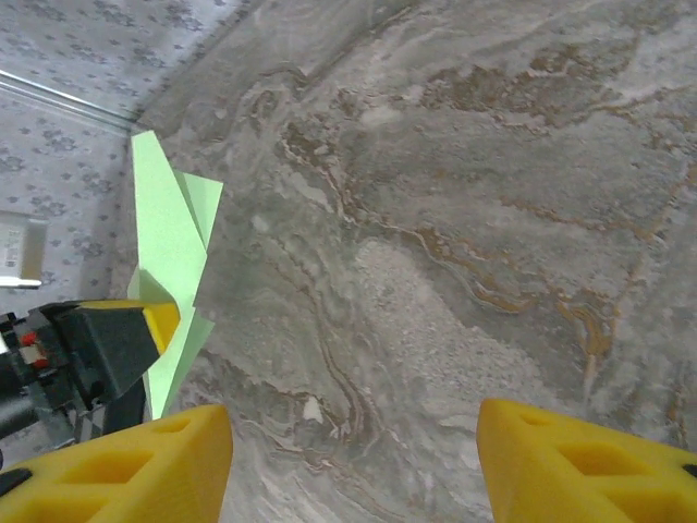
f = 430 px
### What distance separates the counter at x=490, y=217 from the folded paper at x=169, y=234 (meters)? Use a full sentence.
Taking depth into account, the counter at x=490, y=217 and the folded paper at x=169, y=234 are 0.209 m apart.

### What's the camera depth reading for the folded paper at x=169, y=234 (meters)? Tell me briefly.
The folded paper at x=169, y=234 sits 0.291 m from the camera.

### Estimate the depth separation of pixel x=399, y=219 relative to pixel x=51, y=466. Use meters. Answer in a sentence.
The depth of pixel x=399, y=219 minus the depth of pixel x=51, y=466 comes out to 0.215 m.

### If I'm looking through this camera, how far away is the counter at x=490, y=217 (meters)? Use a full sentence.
From where the picture was taken, the counter at x=490, y=217 is about 0.234 m away.

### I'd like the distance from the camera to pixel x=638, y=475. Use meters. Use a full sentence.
By my estimate, pixel x=638, y=475 is 0.061 m from the camera.

